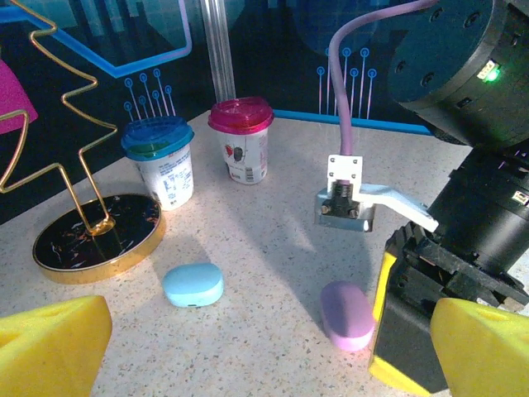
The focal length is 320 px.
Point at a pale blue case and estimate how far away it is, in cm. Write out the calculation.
Position in the image: (192, 285)
Edge pixels: (163, 287), (223, 283)
Size in pixels = √((223 − 163)² + (287 − 283)²) = 60 px
Physical size ≈ 5.8 cm
Distance from the camera = focal length × physical size / size in pixels = 320 × 5.8 / 60 = 30.9 cm
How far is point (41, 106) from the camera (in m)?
0.484
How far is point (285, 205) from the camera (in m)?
0.446
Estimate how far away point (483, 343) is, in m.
0.070
